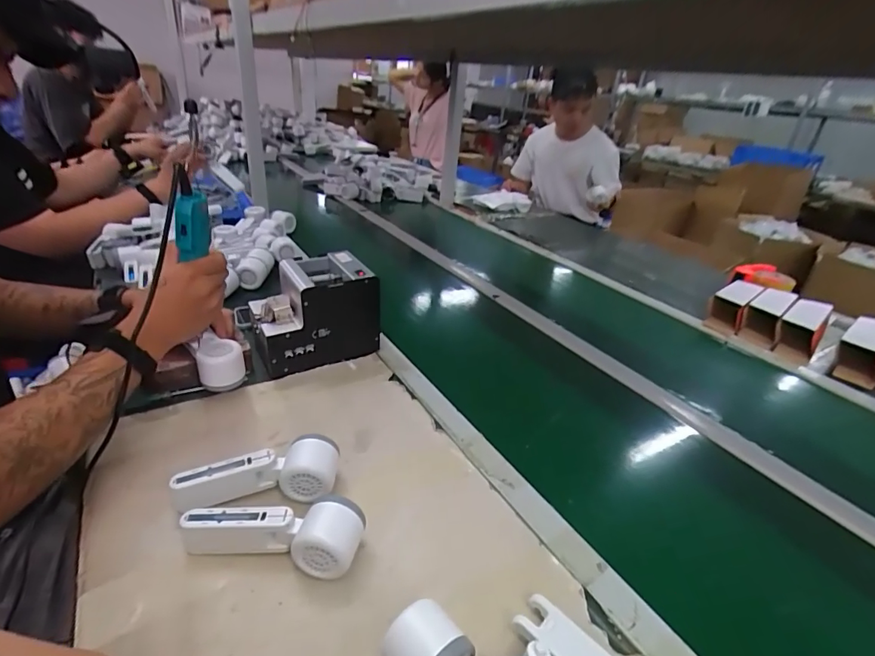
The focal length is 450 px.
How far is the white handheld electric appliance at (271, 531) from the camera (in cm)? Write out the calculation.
Endpoints: (184, 548), (365, 529)
Physical size ~ 18.1 cm
Size in pixels = sqrt((365 - 184)**2 + (548 - 529)**2) = 182 px
Depth = focal length * physical size / size in pixels = 450 * 18.1 / 182 = 44.8 cm
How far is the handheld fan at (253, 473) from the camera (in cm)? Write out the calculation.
Endpoints: (175, 508), (339, 459)
Physical size ~ 18.9 cm
Size in pixels = sqrt((339 - 175)**2 + (508 - 459)**2) = 171 px
Depth = focal length * physical size / size in pixels = 450 * 18.9 / 171 = 49.7 cm
